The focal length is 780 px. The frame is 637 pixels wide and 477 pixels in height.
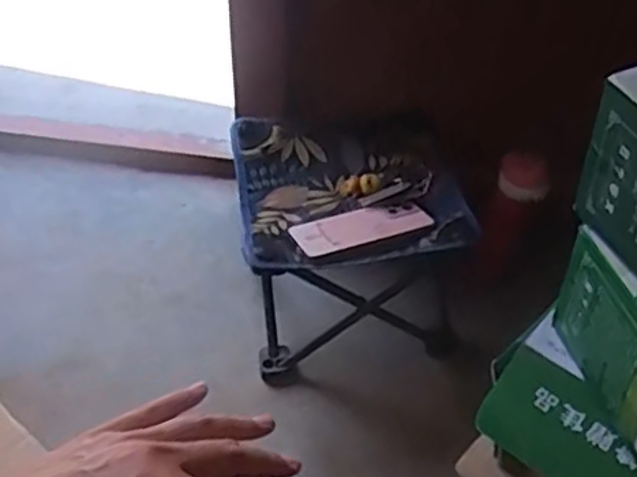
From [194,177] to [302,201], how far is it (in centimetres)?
33.5

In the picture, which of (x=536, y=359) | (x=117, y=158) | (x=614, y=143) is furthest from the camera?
(x=117, y=158)

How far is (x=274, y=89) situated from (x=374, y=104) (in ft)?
0.461

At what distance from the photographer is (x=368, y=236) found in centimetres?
90.0

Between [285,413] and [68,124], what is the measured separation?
63.0 centimetres

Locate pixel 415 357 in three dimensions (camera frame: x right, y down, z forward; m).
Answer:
(0.134, 0.166, 1.077)

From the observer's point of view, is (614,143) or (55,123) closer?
(614,143)

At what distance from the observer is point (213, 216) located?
1187 millimetres

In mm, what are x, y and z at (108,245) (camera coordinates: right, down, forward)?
(-308, 11, 1160)

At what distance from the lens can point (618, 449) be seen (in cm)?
67.3

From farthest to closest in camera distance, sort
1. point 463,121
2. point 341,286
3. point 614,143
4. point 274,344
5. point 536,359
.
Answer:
point 463,121 → point 274,344 → point 341,286 → point 536,359 → point 614,143

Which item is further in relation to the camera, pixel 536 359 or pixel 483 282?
pixel 483 282

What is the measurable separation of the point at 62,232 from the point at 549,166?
705 mm

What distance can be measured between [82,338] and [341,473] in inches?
15.71

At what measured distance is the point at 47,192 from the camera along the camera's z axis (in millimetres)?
1226

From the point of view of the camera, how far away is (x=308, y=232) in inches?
36.38

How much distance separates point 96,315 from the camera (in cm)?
110.1

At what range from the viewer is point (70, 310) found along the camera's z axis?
1098 mm

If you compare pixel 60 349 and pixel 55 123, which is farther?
pixel 55 123

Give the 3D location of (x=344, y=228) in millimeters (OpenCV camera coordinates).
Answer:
(31, -12, 926)

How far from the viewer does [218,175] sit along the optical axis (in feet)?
4.118

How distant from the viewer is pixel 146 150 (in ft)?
4.239

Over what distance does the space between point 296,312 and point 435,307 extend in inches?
7.57
